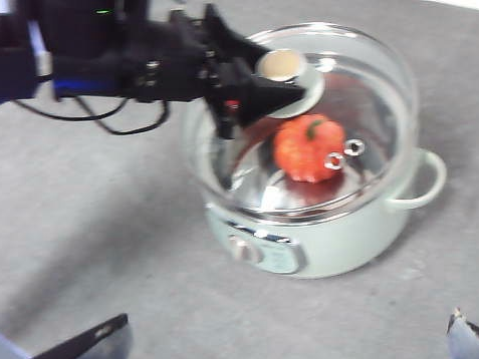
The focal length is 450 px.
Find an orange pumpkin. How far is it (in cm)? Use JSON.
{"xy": [305, 150], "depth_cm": 50.6}
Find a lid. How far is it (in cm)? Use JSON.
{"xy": [364, 90], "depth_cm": 51.7}
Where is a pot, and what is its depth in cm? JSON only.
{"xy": [364, 236], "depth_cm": 46.0}
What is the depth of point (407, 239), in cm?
54.8
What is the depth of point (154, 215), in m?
0.622
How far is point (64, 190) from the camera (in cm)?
66.8
